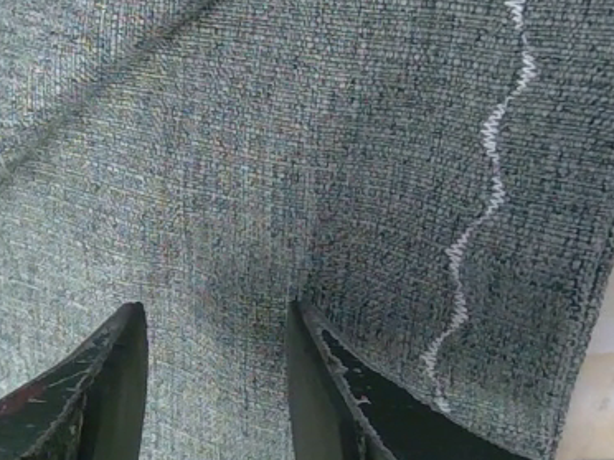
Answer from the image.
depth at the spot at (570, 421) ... 13.8 cm
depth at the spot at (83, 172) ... 15.9 cm
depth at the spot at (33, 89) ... 14.9 cm
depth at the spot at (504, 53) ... 11.9 cm
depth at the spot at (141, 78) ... 14.5 cm
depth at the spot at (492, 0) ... 11.7 cm
